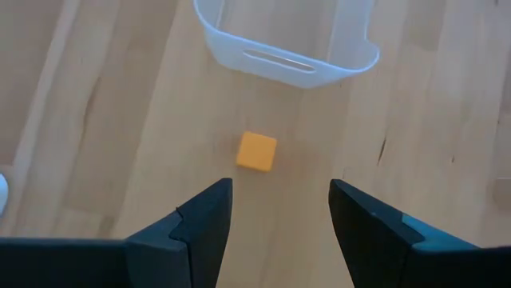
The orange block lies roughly 115 millimetres from the fingertips.
